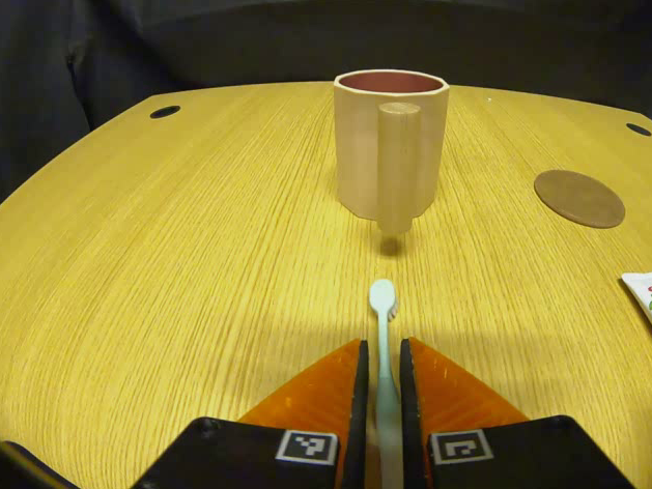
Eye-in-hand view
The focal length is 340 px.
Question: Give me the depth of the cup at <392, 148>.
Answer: 151 millimetres

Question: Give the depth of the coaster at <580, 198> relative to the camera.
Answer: 220 millimetres

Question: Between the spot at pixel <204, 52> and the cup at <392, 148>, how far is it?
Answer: 540 millimetres

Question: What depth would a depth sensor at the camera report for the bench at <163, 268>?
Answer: 202 millimetres

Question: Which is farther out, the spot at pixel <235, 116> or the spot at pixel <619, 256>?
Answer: The spot at pixel <235, 116>

